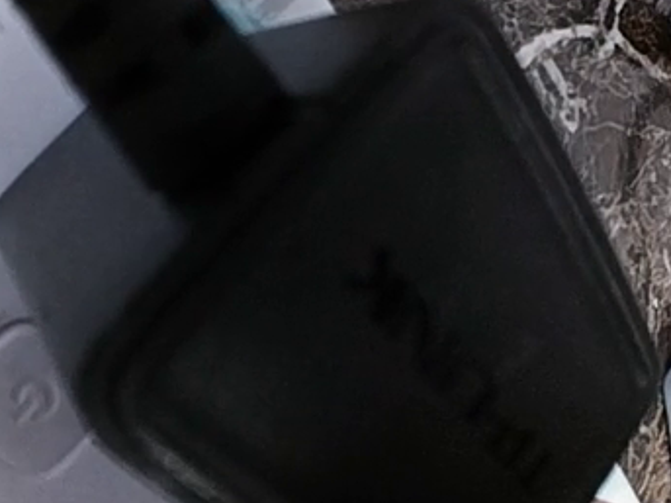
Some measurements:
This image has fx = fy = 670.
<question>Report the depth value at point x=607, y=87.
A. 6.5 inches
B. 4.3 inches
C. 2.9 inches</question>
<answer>A. 6.5 inches</answer>
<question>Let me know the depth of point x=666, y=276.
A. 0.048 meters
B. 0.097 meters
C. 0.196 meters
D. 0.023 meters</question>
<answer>C. 0.196 meters</answer>
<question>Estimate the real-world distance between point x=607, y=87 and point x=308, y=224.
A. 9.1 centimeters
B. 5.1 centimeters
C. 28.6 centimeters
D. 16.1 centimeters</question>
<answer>D. 16.1 centimeters</answer>
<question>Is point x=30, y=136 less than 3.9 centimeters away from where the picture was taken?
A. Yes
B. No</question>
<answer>B. No</answer>
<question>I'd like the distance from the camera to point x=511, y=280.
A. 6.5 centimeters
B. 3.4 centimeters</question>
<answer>B. 3.4 centimeters</answer>
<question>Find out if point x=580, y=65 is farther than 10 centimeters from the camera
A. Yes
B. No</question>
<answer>A. Yes</answer>
